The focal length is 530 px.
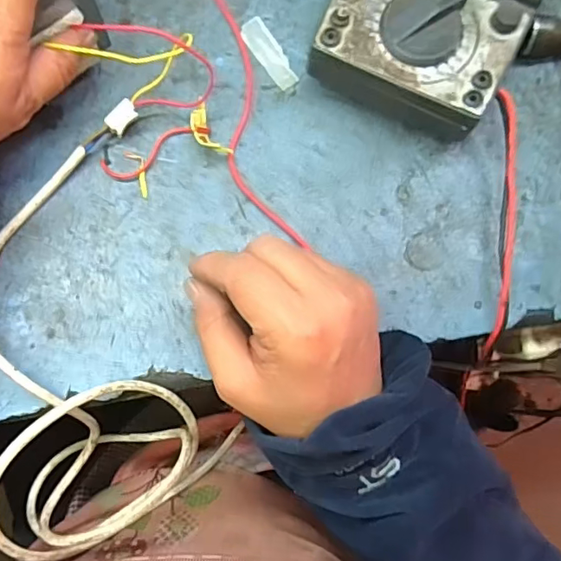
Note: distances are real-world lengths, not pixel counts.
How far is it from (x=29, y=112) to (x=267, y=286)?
175 mm

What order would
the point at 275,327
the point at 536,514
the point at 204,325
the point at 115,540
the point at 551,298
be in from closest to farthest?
the point at 275,327, the point at 204,325, the point at 115,540, the point at 551,298, the point at 536,514

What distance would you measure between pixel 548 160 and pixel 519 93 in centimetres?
4.9

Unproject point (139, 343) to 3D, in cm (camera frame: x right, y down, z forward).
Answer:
(-8.9, 4.1, 32.3)

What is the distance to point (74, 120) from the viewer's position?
35.7 centimetres

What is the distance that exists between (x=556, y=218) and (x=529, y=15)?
4.66 inches

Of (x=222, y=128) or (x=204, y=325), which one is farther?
(x=222, y=128)

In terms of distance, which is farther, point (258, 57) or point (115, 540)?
point (258, 57)

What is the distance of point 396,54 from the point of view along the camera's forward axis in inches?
13.12

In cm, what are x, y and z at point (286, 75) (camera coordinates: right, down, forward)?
(0.0, -12.9, 37.2)

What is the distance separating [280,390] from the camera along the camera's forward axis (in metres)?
0.27

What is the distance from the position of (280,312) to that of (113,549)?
198mm

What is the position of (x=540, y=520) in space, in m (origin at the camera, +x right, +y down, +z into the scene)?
(0.562, 0.534, 1.166)

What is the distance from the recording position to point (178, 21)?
0.38m

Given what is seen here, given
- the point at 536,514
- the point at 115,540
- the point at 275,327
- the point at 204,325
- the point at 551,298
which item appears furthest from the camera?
the point at 536,514

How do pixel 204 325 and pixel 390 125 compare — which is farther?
pixel 390 125

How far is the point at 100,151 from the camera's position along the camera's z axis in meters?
0.35

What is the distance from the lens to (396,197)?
36.2 cm

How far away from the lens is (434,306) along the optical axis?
13.66 inches

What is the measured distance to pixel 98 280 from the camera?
1.084 feet

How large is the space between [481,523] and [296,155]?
25.2 cm

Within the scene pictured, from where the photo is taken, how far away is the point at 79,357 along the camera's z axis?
0.32 m

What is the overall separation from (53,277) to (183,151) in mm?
116
